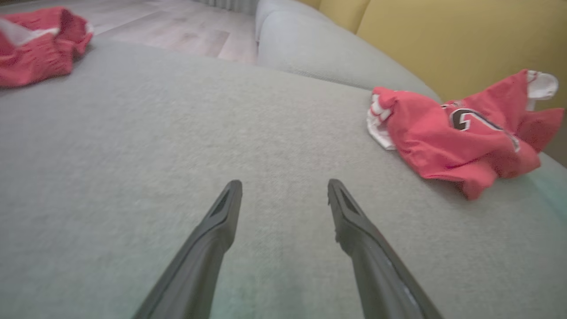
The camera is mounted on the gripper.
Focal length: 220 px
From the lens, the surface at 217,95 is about 23.1 centimetres away.
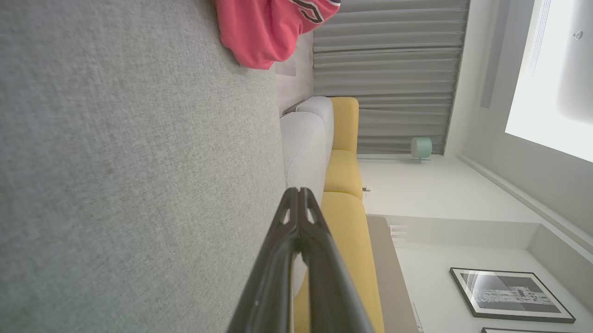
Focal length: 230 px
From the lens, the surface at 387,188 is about 254.5 centimetres away.
